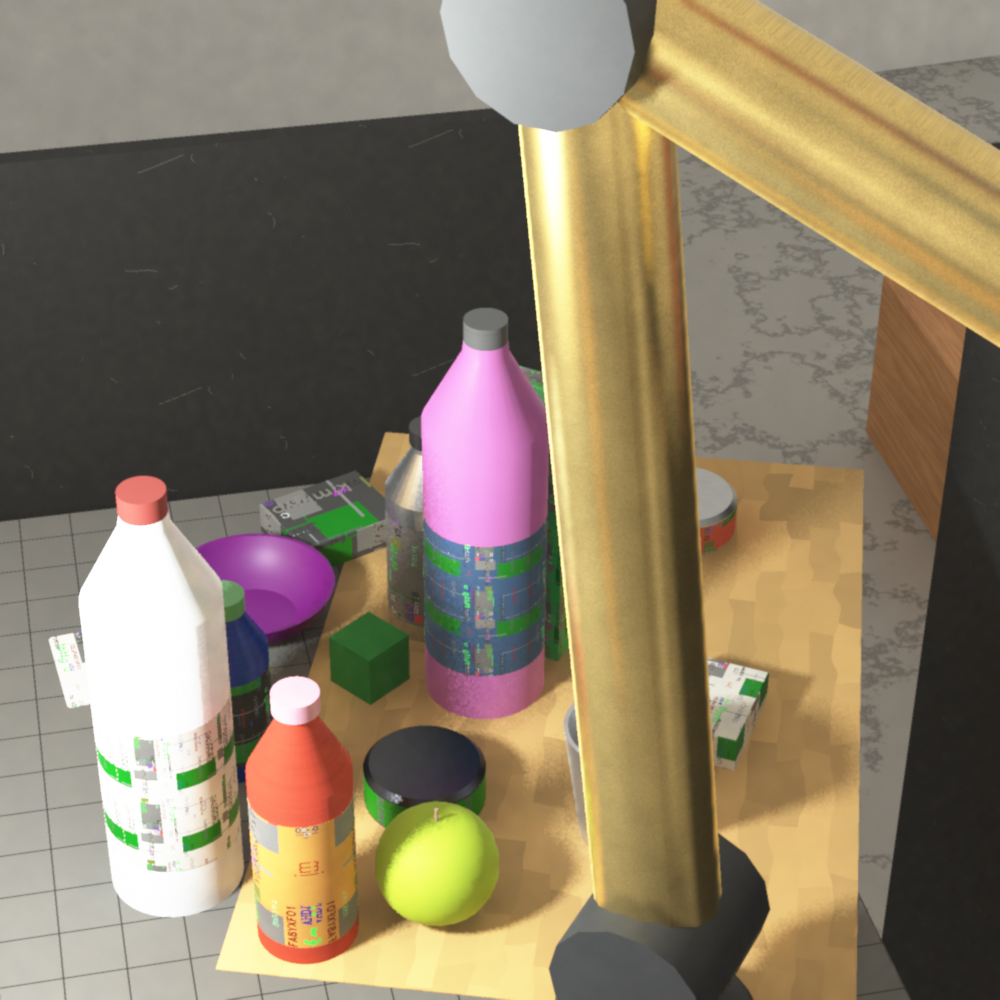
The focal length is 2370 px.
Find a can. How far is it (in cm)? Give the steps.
Pixel: (422, 772)
Endpoints: (363, 781), (485, 765)
Size in the image = √((485 - 363)² + (781 - 765)²) = 123 px
Physical size ≈ 8.4 cm
Depth = focal length × physical size / size in the image = 2370 × 8.4 / 123 = 161.9 cm
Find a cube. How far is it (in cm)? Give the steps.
Pixel: (369, 658)
Endpoints: (333, 681), (406, 633)
Size in the image = √((406 - 333)² + (681 - 633)²) = 87 px
Physical size ≈ 6.7 cm
Depth = focal length × physical size / size in the image = 2370 × 6.7 / 87 = 182.5 cm
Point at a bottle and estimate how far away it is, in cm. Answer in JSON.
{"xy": [485, 528], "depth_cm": 162.4}
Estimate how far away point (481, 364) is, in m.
1.581
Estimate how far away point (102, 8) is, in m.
4.091
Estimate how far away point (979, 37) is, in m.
4.684
